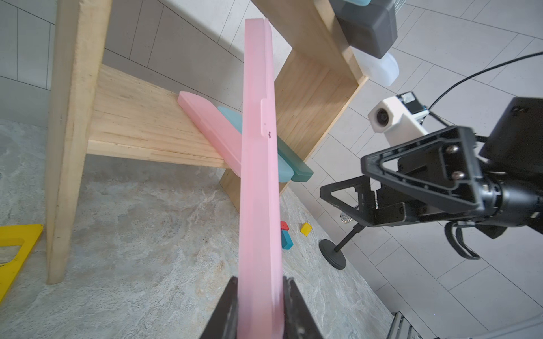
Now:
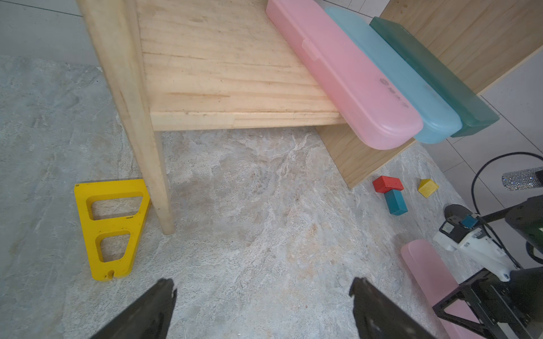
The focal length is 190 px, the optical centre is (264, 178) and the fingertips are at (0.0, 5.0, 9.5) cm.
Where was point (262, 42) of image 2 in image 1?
[173, 116]
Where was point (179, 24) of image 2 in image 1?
[111, 96]
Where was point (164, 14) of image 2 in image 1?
[99, 89]
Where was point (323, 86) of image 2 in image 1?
[213, 145]
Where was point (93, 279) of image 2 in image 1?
out of view
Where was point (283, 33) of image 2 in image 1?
[188, 114]
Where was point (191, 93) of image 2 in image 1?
[119, 134]
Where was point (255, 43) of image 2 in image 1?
[168, 116]
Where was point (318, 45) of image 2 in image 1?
[209, 123]
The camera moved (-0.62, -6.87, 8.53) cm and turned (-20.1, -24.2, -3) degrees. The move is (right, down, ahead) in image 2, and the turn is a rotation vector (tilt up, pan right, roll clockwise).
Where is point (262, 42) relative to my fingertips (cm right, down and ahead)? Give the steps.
In image 1: (173, 116)
Lens distortion: small
Corrected for the turn = (173, 116) rotated by (20.1, 24.2, 3) degrees = (257, 37)
Parallax in x = 257 - 262 = -5 px, too small to triangulate
Depth: about 18.8 cm
Right of the camera: about -0.2 cm
Down from the camera: about -12.6 cm
Offset = (right, down, depth) - fingertips = (-0.2, -12.6, 18.8) - (0.0, 5.0, 9.5) = (-0.2, -17.6, 9.3) cm
If I closed now, would that point be between the fingertips? no
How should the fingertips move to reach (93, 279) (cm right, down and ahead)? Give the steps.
In image 1: out of view, so can't triangulate
Depth: about 22.9 cm
Right of the camera: about -20.5 cm
Down from the camera: about 11.4 cm
Offset = (right, down, depth) - fingertips = (-20.5, 11.4, 22.9) - (0.0, 5.0, 9.5) = (-20.5, 6.4, 13.4) cm
If I closed now, would that point be between the fingertips? no
